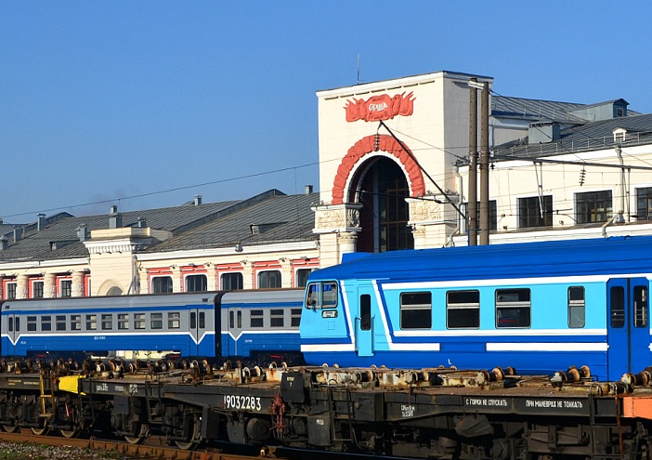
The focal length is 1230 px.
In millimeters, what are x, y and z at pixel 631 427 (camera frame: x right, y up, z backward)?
(3931, -2546, -15628)

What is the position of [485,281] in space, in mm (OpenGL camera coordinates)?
(3059, -978, -23561)

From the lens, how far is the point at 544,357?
74.1 ft

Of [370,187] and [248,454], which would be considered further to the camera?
[370,187]

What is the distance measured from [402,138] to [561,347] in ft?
116

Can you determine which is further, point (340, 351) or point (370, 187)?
point (370, 187)

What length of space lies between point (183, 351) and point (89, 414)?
21.7 metres

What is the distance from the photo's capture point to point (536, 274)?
22.7m

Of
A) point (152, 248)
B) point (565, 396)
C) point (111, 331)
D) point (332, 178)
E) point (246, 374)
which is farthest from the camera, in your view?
point (152, 248)

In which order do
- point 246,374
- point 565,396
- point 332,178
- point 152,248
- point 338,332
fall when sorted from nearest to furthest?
point 565,396, point 246,374, point 338,332, point 332,178, point 152,248

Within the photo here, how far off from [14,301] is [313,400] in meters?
39.5

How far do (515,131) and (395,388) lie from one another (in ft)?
147

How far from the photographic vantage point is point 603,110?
207ft

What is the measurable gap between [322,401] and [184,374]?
4.82m

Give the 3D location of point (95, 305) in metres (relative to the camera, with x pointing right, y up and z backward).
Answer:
(-9.59, -3.14, -51.73)

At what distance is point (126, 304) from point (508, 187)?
55.7ft

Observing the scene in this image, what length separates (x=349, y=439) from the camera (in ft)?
64.1

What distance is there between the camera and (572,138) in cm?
5521

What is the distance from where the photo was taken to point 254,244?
221ft

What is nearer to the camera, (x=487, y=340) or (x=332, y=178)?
(x=487, y=340)

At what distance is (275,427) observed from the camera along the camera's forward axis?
20.5 m

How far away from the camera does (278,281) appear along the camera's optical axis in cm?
6628

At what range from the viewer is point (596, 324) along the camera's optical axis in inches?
861
